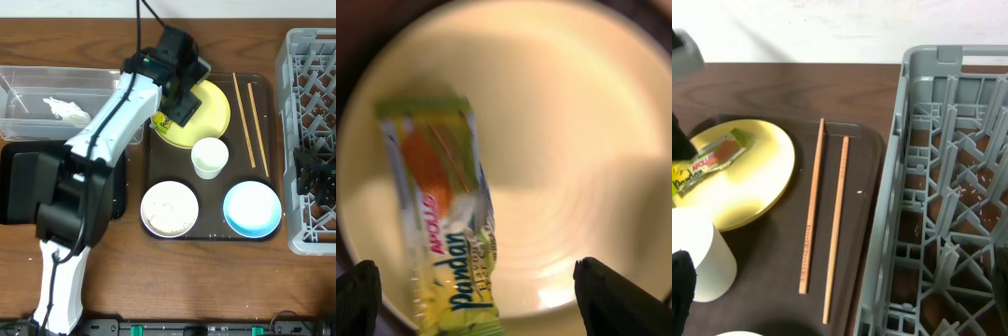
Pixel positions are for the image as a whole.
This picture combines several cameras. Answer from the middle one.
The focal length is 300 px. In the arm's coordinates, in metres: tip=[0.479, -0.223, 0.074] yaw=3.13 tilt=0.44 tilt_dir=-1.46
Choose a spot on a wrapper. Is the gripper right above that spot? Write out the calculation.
Wrapper: pixel (440, 224)
Where the gripper would land: (479, 227)
Gap right in the image ≈ -0.021 m
Gap up in the image ≈ 0.002 m
Image right, in the arm's axes = (cos(yaw), sin(yaw)) = (cos(3.13), sin(3.13)) = (-1.000, 0.012)
Image up, in the arm's axes = (-sin(yaw), cos(yaw)) = (-0.012, -1.000)
Move = gap right × image right + gap up × image up = -0.021 × (-1.000, 0.012) + 0.002 × (-0.012, -1.000) = (0.021, -0.002) m
New position = tip + move = (0.479, -0.223) + (0.021, -0.002) = (0.500, -0.225) m
Distance to move = √(0.021² + (-0.002)²) = 0.021 m
Lined up (within 0.02 m)? 0.021 ≥ 0.02, so no
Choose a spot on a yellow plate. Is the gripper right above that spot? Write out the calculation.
Yellow plate: pixel (595, 168)
Where the gripper would land: (479, 227)
Gap right in the image ≈ 0.064 m
Gap up in the image ≈ 0.033 m
Image right, in the arm's axes = (cos(yaw), sin(yaw)) = (cos(3.13), sin(3.13)) = (-1.000, 0.012)
Image up, in the arm's axes = (-sin(yaw), cos(yaw)) = (-0.012, -1.000)
Move = gap right × image right + gap up × image up = 0.064 × (-1.000, 0.012) + 0.033 × (-0.012, -1.000) = (-0.064, -0.032) m
New position = tip + move = (0.479, -0.223) + (-0.064, -0.032) = (0.415, -0.255) m
Distance to move = √((-0.064)² + (-0.032)²) = 0.072 m
Lined up (within 0.02 m)? 0.072 ≥ 0.02, so no
